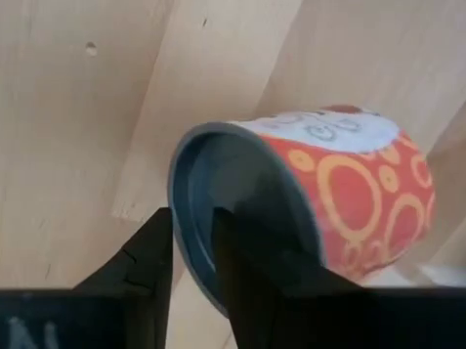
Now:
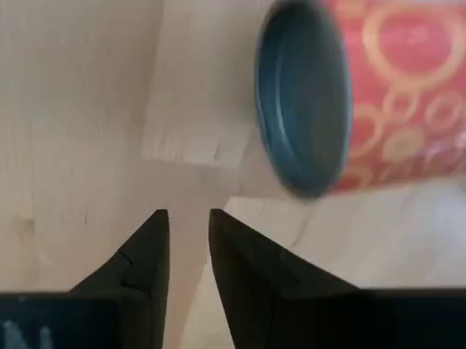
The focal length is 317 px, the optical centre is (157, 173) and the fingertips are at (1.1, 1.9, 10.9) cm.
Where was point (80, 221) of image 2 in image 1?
[42, 267]
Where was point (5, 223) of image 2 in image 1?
out of view
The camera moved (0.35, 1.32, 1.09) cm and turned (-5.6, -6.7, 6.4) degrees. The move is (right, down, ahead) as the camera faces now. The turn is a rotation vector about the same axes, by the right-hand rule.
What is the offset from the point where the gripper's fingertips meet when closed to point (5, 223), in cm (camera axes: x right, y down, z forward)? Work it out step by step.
In image 1: out of view, so can't triangulate
Estimated depth ≈ 14.7 cm
Right of the camera = (x − centre x) × depth / focal length = (5 − 157) × 14.7 / 317 = -7.0 cm
Down from the camera = (y − centre y) × depth / focal length = (223 − 173) × 14.7 / 317 = 2.3 cm
From the fingertips = (right, down, depth) − fingertips = (-7.0, 2.3, 14.7) − (1.1, 1.9, 10.9) = (-8.1, 0.4, 3.8) cm
Between the fingers? no
